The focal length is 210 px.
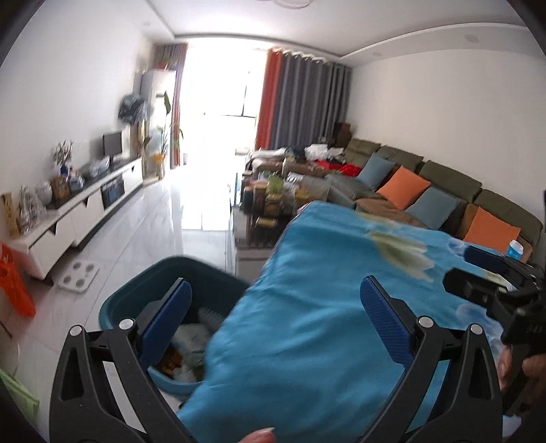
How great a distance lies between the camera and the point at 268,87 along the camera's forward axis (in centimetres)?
249.8

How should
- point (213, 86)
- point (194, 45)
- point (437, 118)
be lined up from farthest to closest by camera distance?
point (213, 86)
point (194, 45)
point (437, 118)

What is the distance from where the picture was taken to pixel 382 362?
0.12 meters

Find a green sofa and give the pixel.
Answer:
(444, 184)

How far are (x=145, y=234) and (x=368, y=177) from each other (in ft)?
6.26

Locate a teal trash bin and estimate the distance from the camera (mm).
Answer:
(137, 296), 208 mm

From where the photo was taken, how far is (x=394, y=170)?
1.61 m

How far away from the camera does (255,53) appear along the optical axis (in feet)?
7.89

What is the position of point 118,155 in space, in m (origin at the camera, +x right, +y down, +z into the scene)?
(-1.706, -0.672, 1.733)

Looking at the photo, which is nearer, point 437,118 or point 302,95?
point 437,118

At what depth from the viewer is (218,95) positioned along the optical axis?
2.83m

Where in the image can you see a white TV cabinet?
(85, 208)

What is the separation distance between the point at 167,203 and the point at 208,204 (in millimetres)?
400

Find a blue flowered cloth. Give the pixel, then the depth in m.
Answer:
[307,323], 0.151 m

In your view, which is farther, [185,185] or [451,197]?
[185,185]

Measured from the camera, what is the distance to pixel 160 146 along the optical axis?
227.1cm

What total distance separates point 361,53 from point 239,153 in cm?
251.9

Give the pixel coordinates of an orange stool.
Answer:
[14,283]

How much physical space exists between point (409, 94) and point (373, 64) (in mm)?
906

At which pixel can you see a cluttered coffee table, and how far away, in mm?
[273, 201], 949 mm

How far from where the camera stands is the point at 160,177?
2308 mm

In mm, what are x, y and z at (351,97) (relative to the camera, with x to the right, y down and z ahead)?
(1120, -1782, 2621)

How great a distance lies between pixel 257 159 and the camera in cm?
214.5
